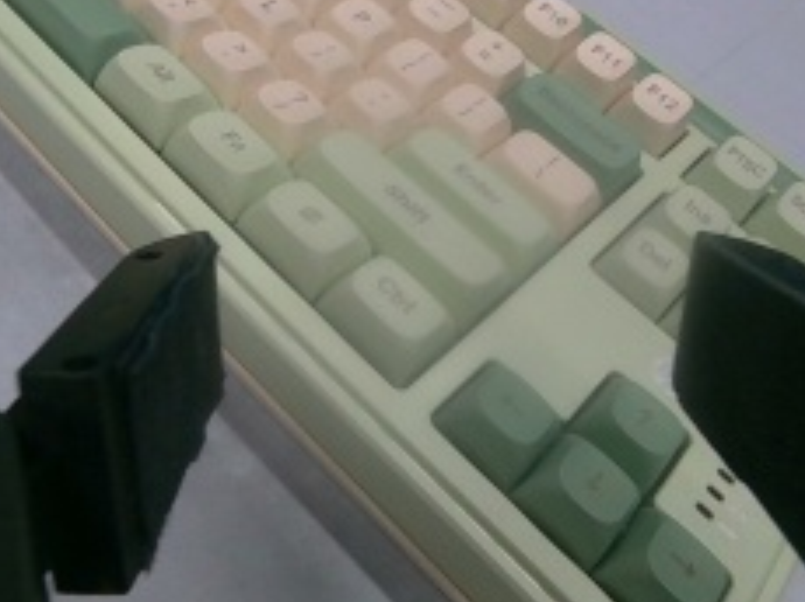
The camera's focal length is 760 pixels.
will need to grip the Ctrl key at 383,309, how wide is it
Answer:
roughly 2.1 centimetres
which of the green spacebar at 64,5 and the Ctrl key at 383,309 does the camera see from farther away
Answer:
the green spacebar
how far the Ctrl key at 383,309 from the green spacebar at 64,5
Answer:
roughly 9.9 centimetres
